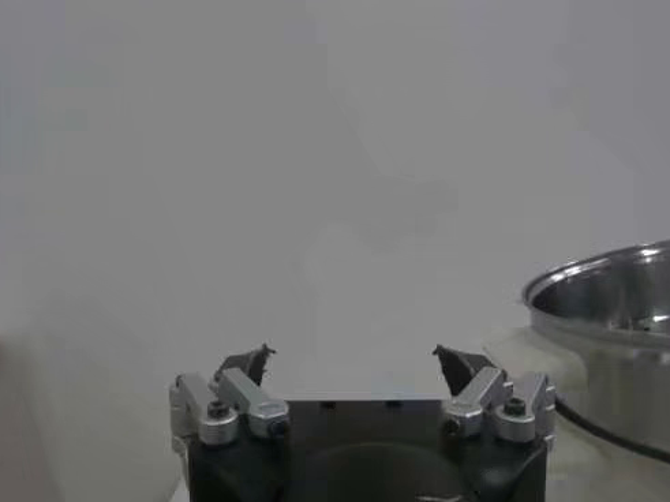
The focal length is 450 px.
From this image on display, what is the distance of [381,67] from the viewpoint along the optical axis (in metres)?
0.603

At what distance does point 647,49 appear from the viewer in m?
0.620

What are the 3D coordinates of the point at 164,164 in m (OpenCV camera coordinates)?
(-0.229, -0.116, 0.600)

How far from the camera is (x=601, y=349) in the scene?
0.859 feet

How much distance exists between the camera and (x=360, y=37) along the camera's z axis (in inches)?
23.50

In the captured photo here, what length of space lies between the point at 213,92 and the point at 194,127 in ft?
0.174

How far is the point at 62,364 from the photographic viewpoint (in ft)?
2.058

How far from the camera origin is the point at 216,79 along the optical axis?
0.591 m

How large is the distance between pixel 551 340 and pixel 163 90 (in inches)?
21.35

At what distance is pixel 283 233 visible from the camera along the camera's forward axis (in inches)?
24.56

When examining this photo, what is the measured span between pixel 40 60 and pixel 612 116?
775 millimetres

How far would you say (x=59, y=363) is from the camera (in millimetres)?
627

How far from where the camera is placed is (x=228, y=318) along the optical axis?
2.084 ft

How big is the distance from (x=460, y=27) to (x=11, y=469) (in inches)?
35.24

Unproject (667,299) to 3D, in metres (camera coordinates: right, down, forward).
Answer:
(0.299, 0.043, 0.402)

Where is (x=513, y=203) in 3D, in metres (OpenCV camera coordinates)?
(0.253, -0.066, 0.638)

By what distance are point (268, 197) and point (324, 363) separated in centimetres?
25.3

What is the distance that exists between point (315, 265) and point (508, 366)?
368 mm
